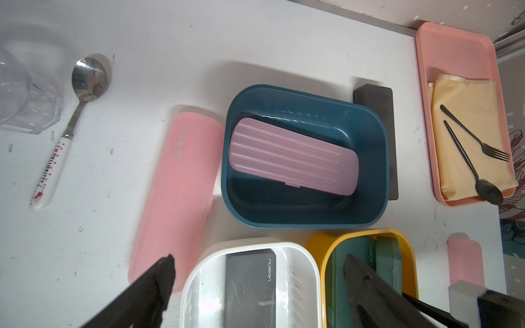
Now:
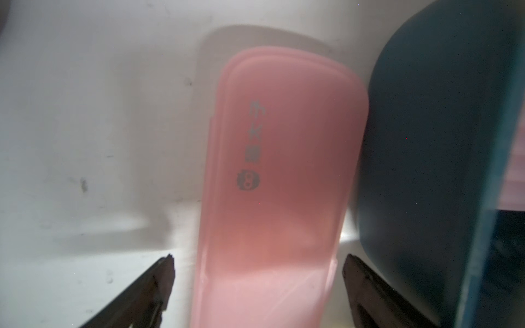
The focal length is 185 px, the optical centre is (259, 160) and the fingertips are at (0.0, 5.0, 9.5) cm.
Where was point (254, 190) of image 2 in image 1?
[179, 157]
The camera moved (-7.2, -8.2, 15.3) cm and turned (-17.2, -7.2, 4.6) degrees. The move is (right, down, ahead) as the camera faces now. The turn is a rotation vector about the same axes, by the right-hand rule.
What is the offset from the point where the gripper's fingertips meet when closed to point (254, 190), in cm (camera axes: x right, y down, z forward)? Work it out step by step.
In image 1: (179, 157)
Lens distortion: small
With the camera's turn undone = (179, 157) rotated by (17.2, 7.2, -4.6) degrees = (200, 107)
Disparity in y = 107 - 190 = -83 px
Pixels from centre = 107 - 160 = -53 px
Depth = (focal length * move down - pixels from centre * move ahead) / disparity = (185 * (-8.2) - (-53) * 15.3) / (-83) = (-1517 - (-810.9)) / (-83) = -706.1 / (-83) = 8.5 cm
Right of the camera = (x - centre x) * depth / focal length = (254 - 259) * 8.5 / 185 = -0.2 cm
Down from the camera = (y - centre y) * depth / focal length = (190 - 160) * 8.5 / 185 = 1.4 cm
From the fingertips = (right, down, depth) - fingertips = (-0.2, 1.4, 8.5) - (0.0, 5.0, 9.5) = (-0.2, -3.6, -1.0) cm
Between the fingers? no
